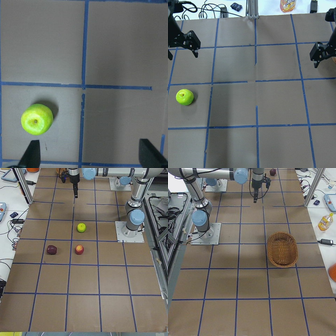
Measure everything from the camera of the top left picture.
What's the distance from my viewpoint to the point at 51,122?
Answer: About 42.8 centimeters.
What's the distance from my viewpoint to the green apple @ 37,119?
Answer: About 40.2 centimeters.
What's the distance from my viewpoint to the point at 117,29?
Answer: About 43.1 centimeters.
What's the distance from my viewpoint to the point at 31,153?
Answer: About 12.0 centimeters.
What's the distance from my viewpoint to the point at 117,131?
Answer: About 49.4 centimeters.
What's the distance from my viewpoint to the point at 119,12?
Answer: About 42.2 centimeters.
